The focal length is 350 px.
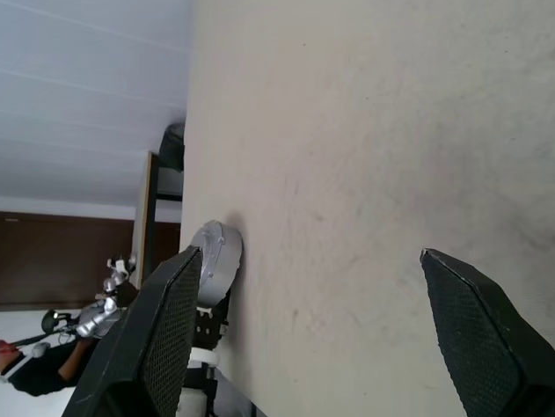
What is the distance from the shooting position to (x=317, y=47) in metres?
0.255

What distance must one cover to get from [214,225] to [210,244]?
2.2 centimetres

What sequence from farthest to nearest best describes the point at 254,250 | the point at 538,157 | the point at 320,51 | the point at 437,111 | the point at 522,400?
the point at 254,250
the point at 320,51
the point at 437,111
the point at 538,157
the point at 522,400

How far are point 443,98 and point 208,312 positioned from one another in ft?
0.960

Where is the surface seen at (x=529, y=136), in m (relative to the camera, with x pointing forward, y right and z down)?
(0.116, 0.085, -0.024)

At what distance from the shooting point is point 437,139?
149mm

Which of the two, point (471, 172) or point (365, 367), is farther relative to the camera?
point (365, 367)

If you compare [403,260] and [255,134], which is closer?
[403,260]

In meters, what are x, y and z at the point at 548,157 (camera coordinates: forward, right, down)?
(0.111, 0.087, -0.016)

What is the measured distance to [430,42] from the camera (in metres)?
0.157

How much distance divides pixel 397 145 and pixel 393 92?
1.13 inches

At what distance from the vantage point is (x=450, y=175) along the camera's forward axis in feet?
0.463

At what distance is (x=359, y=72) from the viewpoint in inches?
8.08

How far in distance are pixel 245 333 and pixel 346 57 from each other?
25.0 centimetres

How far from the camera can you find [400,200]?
165 millimetres

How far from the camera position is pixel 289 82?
0.964 ft

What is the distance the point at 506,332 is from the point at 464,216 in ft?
0.242

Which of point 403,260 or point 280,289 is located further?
point 280,289

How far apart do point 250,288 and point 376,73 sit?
0.721ft

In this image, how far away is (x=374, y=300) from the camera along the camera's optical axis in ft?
0.565

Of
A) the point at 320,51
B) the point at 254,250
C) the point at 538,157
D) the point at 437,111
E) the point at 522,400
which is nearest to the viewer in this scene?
the point at 522,400

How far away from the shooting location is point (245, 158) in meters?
0.375

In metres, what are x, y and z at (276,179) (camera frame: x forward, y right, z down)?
(0.299, -0.001, -0.025)
